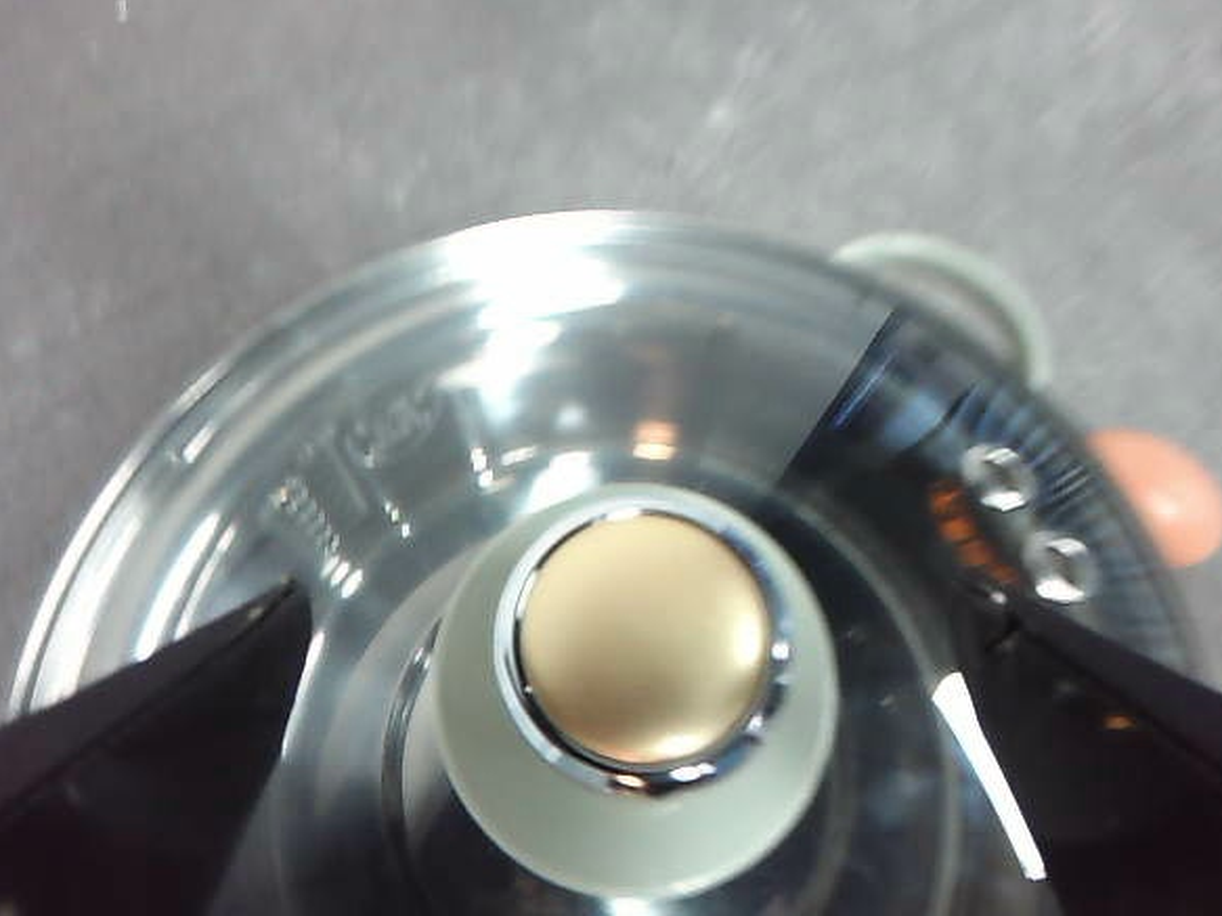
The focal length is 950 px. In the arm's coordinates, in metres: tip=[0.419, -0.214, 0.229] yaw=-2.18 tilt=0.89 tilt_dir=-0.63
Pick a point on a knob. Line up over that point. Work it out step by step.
Knob: pixel (646, 696)
Spot straight below the gripper: (629, 642)
Gap right in the image ≈ 0.003 m
Gap up in the image ≈ -0.008 m
Image right, in the arm's axes = (cos(yaw), sin(yaw)) = (cos(-2.18), sin(-2.18)) = (-0.572, -0.820)
Image up, in the arm's axes = (-sin(yaw), cos(yaw)) = (0.820, -0.572)
Move = gap right × image right + gap up × image up = 0.003 × (-0.572, -0.820) + (-0.008) × (0.820, -0.572) = (-0.008, 0.002) m
Target = tip + move = (0.419, -0.214) + (-0.008, 0.002) = (0.411, -0.212) m
Length of the move = √((-0.008)² + 0.002²) = 0.008 m
Lined up before the move (within 0.02 m)? 0.008 < 0.02, so yes
